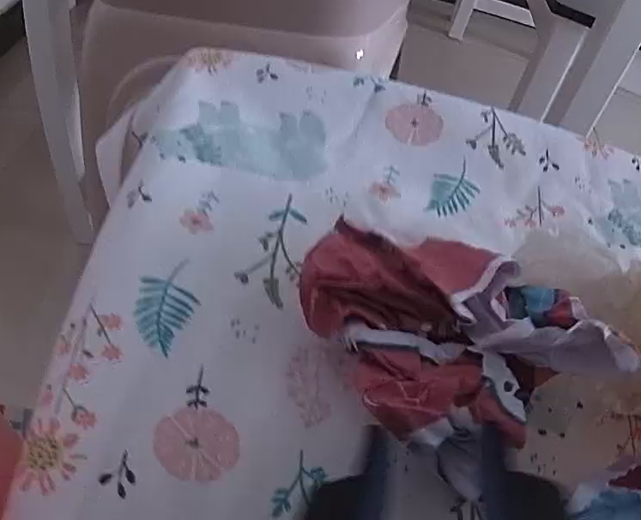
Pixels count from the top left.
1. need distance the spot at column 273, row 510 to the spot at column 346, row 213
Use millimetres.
Around 105 mm
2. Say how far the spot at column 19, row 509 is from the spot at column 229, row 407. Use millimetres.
Around 65 mm
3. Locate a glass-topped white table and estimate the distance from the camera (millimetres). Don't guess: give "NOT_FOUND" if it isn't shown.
NOT_FOUND
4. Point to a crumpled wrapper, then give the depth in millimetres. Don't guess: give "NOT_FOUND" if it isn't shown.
column 432, row 319, 126 mm
